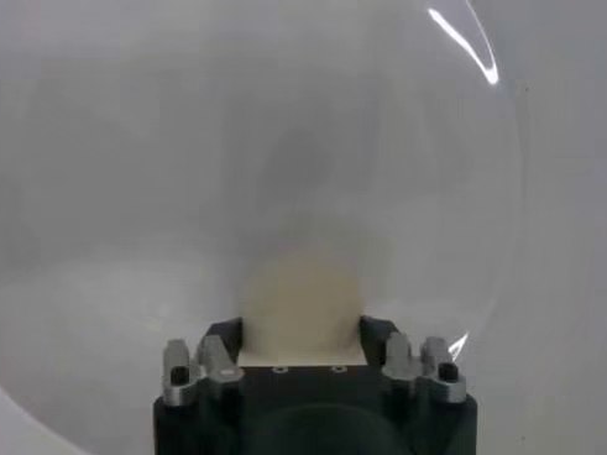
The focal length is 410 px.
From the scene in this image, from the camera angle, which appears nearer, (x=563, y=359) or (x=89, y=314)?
(x=89, y=314)

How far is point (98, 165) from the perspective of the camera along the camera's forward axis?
197 mm

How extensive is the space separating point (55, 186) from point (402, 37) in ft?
0.660

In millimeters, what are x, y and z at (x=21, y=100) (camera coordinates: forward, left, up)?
(181, 131, 59)

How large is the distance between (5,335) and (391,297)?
208 millimetres

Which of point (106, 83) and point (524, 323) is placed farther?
point (524, 323)

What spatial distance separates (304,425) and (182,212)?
12.7 cm

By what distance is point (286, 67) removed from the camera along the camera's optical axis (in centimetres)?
22.1

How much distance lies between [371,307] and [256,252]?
0.257 feet

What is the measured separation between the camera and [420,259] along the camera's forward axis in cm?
25.4

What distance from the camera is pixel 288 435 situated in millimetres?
125

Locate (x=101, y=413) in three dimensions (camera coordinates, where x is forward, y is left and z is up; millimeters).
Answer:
(206, 106, -98)

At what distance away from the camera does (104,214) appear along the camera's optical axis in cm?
20.0

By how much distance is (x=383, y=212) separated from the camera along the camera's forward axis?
0.805 ft

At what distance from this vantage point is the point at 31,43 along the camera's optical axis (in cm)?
17.9

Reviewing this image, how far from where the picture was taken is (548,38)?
276 mm

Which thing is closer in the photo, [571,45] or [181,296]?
[181,296]

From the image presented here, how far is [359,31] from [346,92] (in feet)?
0.109

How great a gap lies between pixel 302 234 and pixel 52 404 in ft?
0.519

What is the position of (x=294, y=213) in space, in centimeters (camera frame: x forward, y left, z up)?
(23.1, 0.5, 0.8)

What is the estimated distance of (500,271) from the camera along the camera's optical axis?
0.266 meters
